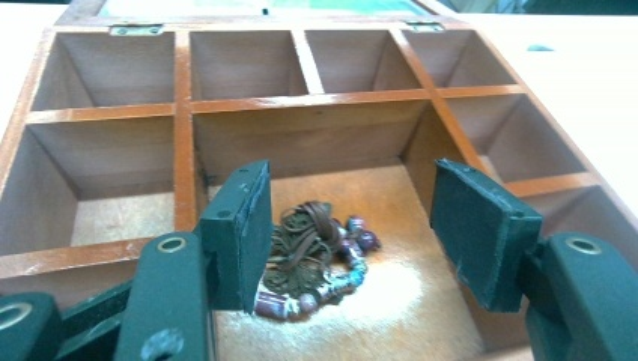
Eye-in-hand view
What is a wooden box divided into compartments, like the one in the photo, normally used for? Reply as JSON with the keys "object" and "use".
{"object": "wooden box with compartments", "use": "storing and sorting small items"}
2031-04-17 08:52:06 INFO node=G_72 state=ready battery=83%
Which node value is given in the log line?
G_72
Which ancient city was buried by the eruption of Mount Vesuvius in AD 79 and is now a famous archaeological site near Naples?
The city was Pompeii.
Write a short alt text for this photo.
Gripper above beaded cord in a wooden box
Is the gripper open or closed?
It is open
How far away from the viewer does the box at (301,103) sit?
6.1 in.
